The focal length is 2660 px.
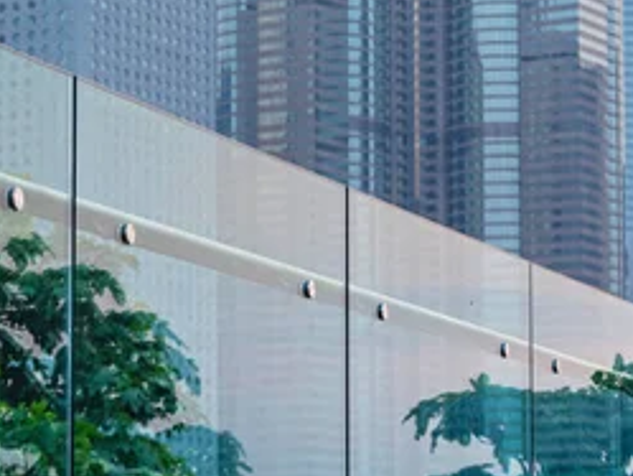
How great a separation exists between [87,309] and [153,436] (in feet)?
1.33

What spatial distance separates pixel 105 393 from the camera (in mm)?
5717

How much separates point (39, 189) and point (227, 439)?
99 cm

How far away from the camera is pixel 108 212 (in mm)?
5725

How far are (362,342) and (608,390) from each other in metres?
2.39

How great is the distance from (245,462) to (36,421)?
96 centimetres

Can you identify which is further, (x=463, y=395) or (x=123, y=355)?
(x=463, y=395)

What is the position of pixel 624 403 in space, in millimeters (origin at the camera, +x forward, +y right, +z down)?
(9392, 1086, 583)

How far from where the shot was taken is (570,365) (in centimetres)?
887

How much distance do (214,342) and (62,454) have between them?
0.74 meters

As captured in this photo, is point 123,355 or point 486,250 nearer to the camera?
point 123,355

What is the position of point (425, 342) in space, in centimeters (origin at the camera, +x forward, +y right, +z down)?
(751, 31, 29)

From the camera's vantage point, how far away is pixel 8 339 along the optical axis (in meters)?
5.31

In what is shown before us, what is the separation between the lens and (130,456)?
582 cm

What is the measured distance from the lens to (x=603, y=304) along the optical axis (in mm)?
9350

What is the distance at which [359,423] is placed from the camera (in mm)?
7021

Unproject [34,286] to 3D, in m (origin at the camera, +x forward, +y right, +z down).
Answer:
(5.43, -0.58, 0.10)

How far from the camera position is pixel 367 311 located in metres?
7.10

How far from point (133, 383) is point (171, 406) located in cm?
16

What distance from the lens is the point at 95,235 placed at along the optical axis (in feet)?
18.6
